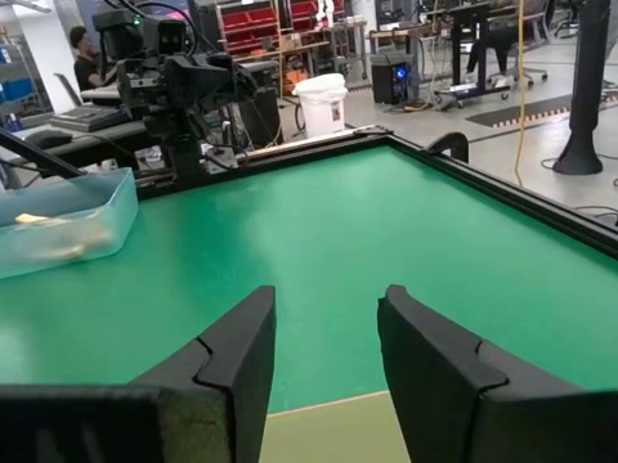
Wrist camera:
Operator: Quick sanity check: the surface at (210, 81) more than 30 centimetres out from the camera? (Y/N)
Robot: Y.
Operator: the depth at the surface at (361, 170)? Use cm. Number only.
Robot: 70.9
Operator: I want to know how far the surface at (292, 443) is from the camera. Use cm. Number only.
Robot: 25.7
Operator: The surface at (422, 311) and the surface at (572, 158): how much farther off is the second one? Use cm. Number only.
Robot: 269.8
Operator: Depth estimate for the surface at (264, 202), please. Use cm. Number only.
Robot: 63.7
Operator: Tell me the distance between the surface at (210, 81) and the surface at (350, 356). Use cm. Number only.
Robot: 40.5
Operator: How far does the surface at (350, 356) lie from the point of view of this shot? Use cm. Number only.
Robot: 31.6
